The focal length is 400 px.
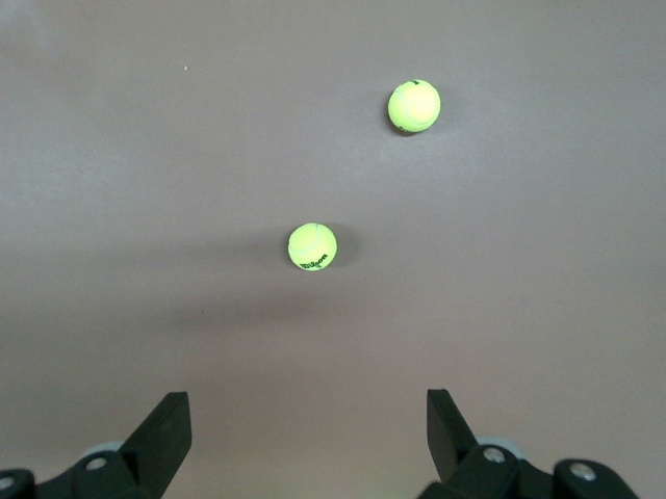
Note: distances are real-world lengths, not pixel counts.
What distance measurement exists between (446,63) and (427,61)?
28mm

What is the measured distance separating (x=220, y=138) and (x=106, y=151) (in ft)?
0.569

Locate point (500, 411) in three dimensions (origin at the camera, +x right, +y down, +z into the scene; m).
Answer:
(0.266, 0.259, 0.646)

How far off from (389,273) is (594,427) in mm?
422

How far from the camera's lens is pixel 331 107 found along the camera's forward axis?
0.575 m

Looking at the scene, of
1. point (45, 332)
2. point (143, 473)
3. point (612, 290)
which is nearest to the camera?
point (143, 473)

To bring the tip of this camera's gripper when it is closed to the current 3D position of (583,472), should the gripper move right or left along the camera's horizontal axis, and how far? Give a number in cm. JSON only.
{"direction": "right", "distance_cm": 6.9}

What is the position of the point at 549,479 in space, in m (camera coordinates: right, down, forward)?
(0.054, 0.058, 0.101)

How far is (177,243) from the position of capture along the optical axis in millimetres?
616

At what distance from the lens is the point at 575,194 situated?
584 mm

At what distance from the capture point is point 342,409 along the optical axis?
0.654m

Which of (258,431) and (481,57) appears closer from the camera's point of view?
(481,57)

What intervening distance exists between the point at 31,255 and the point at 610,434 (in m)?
0.968

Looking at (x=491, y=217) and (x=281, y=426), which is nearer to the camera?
(x=491, y=217)

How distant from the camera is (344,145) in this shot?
1.915ft

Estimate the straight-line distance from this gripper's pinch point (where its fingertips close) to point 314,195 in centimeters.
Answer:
45.7

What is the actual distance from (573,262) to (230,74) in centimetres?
57.6

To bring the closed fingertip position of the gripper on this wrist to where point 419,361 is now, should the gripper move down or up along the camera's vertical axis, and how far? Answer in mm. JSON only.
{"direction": "down", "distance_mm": 115}

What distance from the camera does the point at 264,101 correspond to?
577 mm

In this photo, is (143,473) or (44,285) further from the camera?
(44,285)

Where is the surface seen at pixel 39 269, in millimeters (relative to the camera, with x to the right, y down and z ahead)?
(-468, 29, 630)

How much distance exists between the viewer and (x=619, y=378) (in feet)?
2.066

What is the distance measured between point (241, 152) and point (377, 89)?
215mm

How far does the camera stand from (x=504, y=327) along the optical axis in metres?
0.622

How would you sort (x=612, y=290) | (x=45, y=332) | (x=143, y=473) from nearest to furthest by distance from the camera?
1. (x=143, y=473)
2. (x=612, y=290)
3. (x=45, y=332)

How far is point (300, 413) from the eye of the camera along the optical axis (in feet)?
2.158

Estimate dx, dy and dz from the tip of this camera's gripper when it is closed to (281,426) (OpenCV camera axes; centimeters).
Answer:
(-7.8, 23.1, 49.9)
